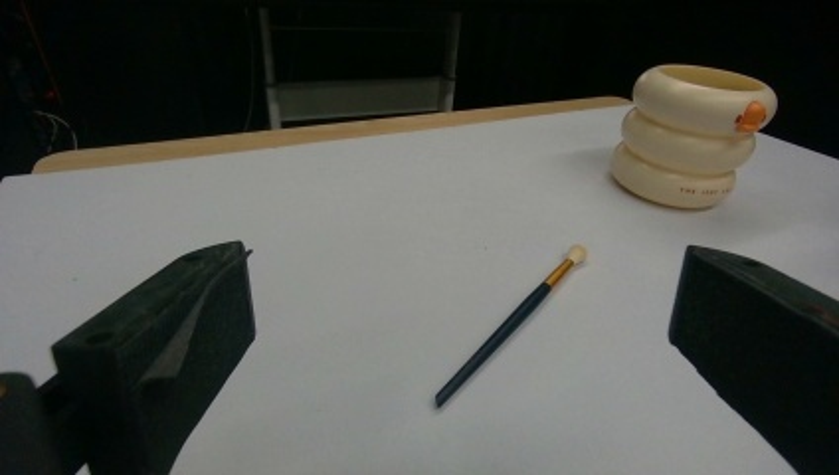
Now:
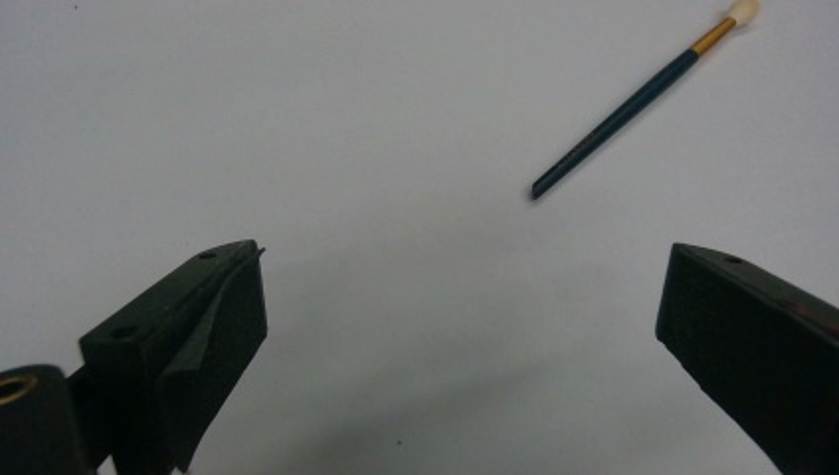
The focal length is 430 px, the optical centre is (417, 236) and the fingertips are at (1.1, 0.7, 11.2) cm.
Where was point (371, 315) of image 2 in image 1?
out of view
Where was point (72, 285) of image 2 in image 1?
out of view
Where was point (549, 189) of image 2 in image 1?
[449, 397]
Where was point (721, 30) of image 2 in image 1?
[564, 268]
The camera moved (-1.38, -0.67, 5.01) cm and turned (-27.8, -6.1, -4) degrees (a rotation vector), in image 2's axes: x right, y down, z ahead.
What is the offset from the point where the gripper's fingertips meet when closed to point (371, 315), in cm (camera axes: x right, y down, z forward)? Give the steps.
Same point in image 1: out of view, so can't triangulate
Depth ~ 13.4 cm
Right of the camera = (x - centre x) * depth / focal length = (371 - 417) * 13.4 / 430 = -1.4 cm
Down from the camera = (y - centre y) * depth / focal length = (315 - 236) * 13.4 / 430 = 2.5 cm
Offset = (right, down, depth) - fingertips = (-1.4, 2.5, 13.4) - (1.1, 0.7, 11.2) = (-2.5, 1.8, 2.2) cm
Is that point where the fingertips would close? no
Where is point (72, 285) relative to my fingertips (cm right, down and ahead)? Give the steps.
Same point in image 1: out of view, so can't triangulate
Depth ~ 13.4 cm
Right of the camera ~ -10.9 cm
Down from the camera ~ 1.5 cm
Offset = (right, down, depth) - fingertips = (-10.9, 1.5, 13.4) - (1.1, 0.7, 11.2) = (-12.0, 0.8, 2.2) cm
Is that point where the fingertips would close? no
